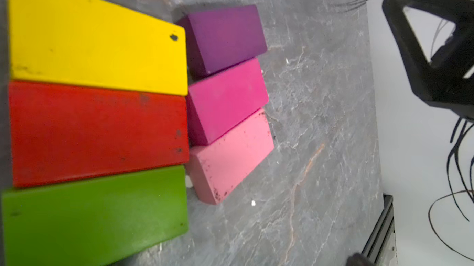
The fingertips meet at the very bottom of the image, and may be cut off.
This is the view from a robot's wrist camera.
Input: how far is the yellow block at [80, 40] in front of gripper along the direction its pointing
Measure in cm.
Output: 2.1 cm
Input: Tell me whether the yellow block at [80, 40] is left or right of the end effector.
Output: Left
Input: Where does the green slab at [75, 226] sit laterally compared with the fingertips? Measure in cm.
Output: 5.1 cm left
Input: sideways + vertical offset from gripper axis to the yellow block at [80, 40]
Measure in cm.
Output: 5.2 cm left / 7.9 cm up
